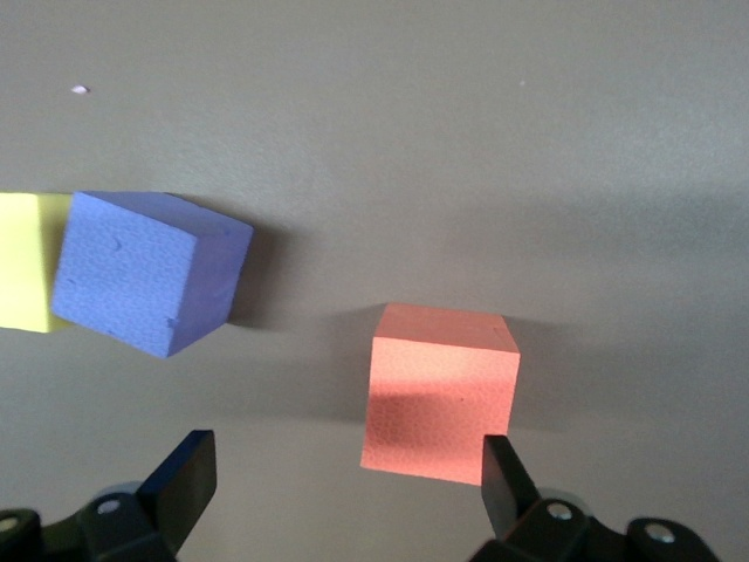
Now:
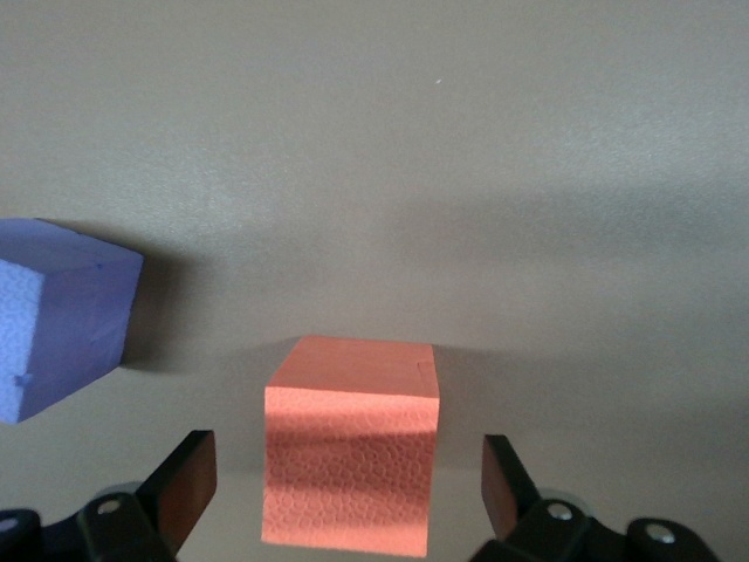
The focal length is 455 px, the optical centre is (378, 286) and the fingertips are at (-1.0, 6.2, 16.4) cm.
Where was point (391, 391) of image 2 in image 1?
[478, 346]
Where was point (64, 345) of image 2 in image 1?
[198, 298]
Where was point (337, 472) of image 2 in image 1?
[430, 411]
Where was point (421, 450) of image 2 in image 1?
[503, 396]
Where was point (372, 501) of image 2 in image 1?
[458, 437]
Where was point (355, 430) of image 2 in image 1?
[446, 376]
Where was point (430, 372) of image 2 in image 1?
[505, 335]
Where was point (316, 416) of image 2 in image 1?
[414, 363]
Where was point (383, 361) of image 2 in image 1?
[463, 325]
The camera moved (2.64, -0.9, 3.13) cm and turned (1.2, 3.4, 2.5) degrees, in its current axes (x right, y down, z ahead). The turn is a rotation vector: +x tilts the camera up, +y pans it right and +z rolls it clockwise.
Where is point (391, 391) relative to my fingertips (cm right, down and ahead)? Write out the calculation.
Same point in image 1: (478, 346)
Lens distortion: small
Without the rotation = (478, 346) rotated by (-1.2, -3.4, -2.5) degrees = (453, 351)
Parallax in x = 453 - 391 = 62 px
Pixels from centre = 453 - 378 = 75 px
Depth = (focal length * move right - pixels from centre * move ahead) / parallax = (455 * 2.64 - 75 * 3.13) / 62 = (1201.2 - 234.75) / 62 = 966.45 / 62 = 15.6 cm
Right of the camera = (x - centre x) * depth / focal length = (391 - 378) * 15.6 / 455 = 0.4 cm
Down from the camera = (y - centre y) * depth / focal length = (391 - 286) * 15.6 / 455 = 3.6 cm
Offset = (right, down, depth) - fingertips = (0.4, 3.6, 15.6) - (-1.0, 6.2, 16.4) = (1.4, -2.6, -0.8) cm
Between the fingers? no
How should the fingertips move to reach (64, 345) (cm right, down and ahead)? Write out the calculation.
Same point in image 1: (198, 298)
Lens distortion: small
Without the rotation = (198, 298) rotated by (-1.2, -3.4, -2.5) degrees = (167, 317)
Parallax in x = 167 - 64 = 103 px
Pixels from centre = 167 - 378 = -211 px
Depth = (focal length * move right - pixels from centre * move ahead) / parallax = (455 * 2.64 - (-211) * 3.13) / 103 = (1201.2 - (-660.43)) / 103 = 1861.63 / 103 = 18.1 cm
Right of the camera = (x - centre x) * depth / focal length = (64 - 378) * 18.1 / 455 = -12.5 cm
Down from the camera = (y - centre y) * depth / focal length = (345 - 286) * 18.1 / 455 = 2.3 cm
Offset = (right, down, depth) - fingertips = (-12.5, 2.3, 18.1) - (-1.0, 6.2, 16.4) = (-11.5, -3.9, 1.7) cm
Between the fingers? no
